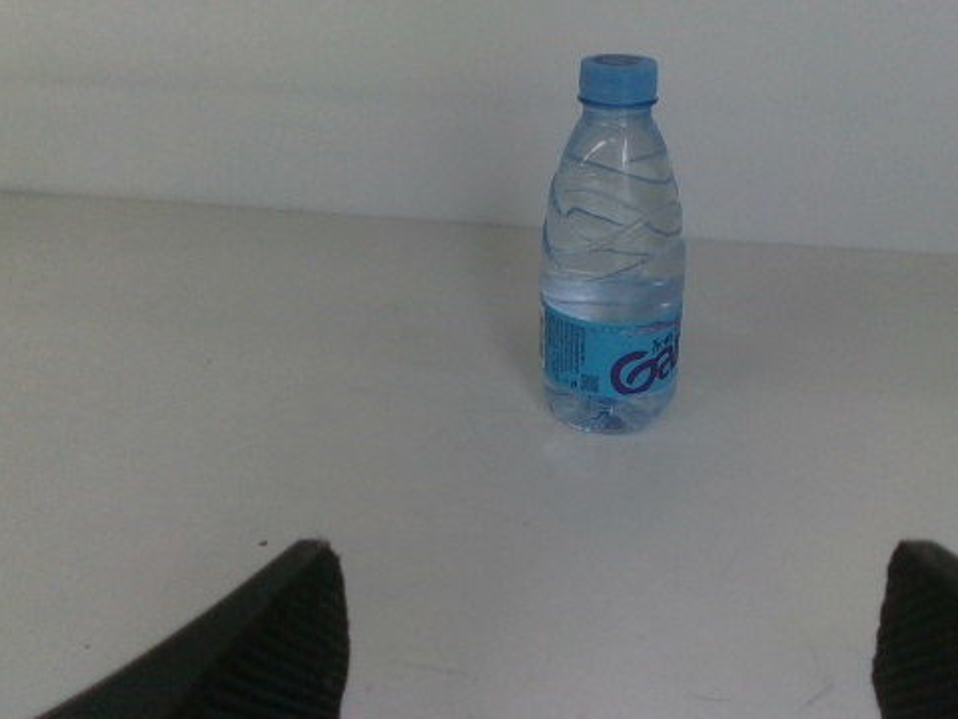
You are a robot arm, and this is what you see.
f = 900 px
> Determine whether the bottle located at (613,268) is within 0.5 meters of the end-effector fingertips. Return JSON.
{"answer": true}
